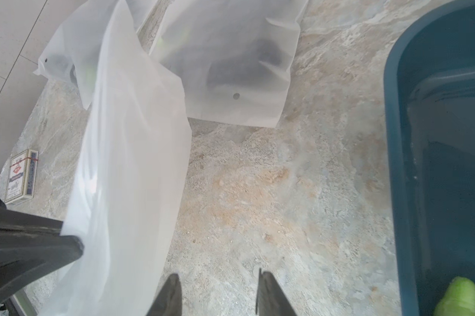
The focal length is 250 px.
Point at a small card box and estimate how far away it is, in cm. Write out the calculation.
Position in the image: (21, 177)
Edge pixels: (18, 201), (25, 150)
Size in the image = sqrt((25 - 18)**2 + (201 - 150)**2) = 51 px
Actual size ~ 9.2 cm
Depth = focal length * actual size / size in the image = 250 * 9.2 / 51 = 45.1 cm
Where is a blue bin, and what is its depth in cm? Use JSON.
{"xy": [394, 134], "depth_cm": 16.8}
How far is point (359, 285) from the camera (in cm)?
21.2
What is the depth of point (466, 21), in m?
0.18
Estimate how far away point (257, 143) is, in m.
0.29
